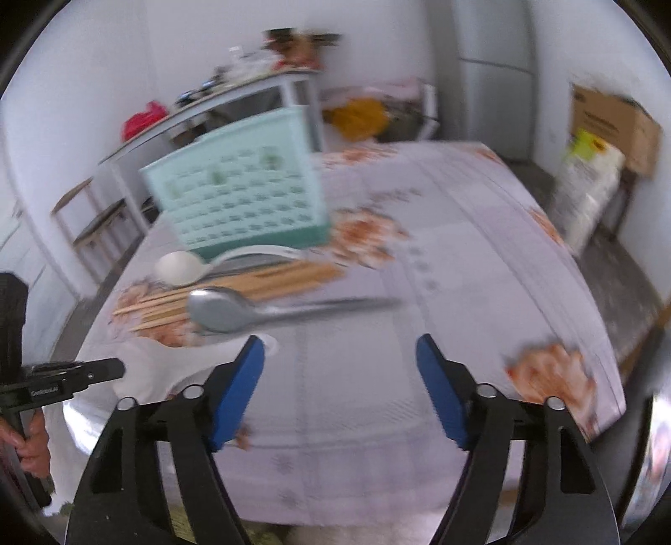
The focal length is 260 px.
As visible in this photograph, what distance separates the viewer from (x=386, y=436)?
0.131 metres

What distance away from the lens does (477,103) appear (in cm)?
120.9

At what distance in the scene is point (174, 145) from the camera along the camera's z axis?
1.474 metres

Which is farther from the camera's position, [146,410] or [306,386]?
[306,386]

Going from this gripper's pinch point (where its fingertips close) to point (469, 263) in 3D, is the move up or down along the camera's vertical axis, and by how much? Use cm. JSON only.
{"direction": "up", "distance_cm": 4.8}

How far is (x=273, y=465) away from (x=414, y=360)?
0.117 m

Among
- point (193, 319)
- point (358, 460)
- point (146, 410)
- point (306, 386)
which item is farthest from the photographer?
point (193, 319)

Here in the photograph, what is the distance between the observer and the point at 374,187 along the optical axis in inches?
14.34

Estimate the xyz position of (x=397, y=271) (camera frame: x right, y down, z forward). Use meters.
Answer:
(0.050, -0.004, 0.231)

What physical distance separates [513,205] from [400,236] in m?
0.179

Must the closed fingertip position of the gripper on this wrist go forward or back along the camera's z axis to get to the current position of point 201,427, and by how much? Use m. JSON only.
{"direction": "back", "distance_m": 0.071}

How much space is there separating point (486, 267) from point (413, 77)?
208.0cm

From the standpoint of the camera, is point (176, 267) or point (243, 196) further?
point (176, 267)

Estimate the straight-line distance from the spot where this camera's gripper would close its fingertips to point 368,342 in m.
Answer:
0.058

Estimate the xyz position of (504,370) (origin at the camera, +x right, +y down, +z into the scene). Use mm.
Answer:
(111, 65, 143)

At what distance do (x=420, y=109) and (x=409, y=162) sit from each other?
1.642 meters

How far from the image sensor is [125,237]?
144.8 cm

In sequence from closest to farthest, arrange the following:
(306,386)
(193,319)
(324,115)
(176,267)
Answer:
(306,386), (193,319), (176,267), (324,115)

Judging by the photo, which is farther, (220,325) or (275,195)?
(275,195)

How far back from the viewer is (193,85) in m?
1.543

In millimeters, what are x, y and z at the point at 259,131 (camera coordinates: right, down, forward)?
(-71, -123, 187)

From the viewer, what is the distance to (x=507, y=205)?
0.286 metres

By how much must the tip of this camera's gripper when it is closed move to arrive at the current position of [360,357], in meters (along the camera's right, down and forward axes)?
(0.011, 0.021, 0.046)

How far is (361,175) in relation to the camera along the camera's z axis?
0.400 m

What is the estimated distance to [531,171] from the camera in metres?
1.348

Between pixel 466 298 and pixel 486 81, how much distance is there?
172.6cm

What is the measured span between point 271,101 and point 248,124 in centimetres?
176.2
